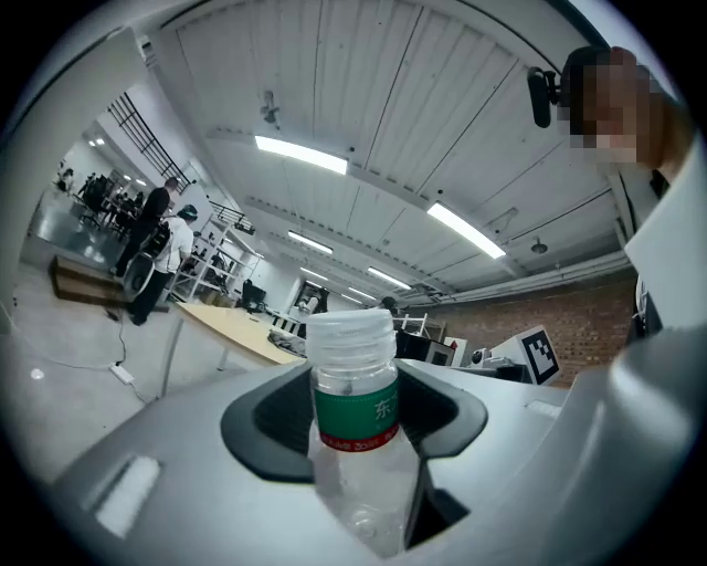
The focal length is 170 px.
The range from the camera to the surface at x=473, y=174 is 138 centimetres.
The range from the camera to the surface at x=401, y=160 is 163 centimetres.
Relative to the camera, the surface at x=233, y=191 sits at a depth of 306 centimetres.
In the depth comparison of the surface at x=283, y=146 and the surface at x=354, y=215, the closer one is the surface at x=283, y=146.
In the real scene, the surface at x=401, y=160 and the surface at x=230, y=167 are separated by 331 centimetres, point to point.
